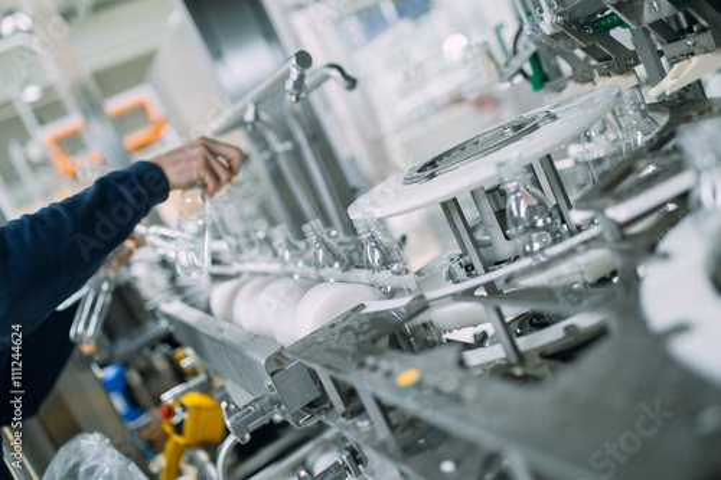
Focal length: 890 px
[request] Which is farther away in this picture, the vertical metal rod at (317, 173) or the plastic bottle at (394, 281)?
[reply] the vertical metal rod
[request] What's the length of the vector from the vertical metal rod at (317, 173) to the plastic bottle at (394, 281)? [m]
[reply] 0.61 meters
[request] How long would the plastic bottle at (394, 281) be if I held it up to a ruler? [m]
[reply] 0.19 meters
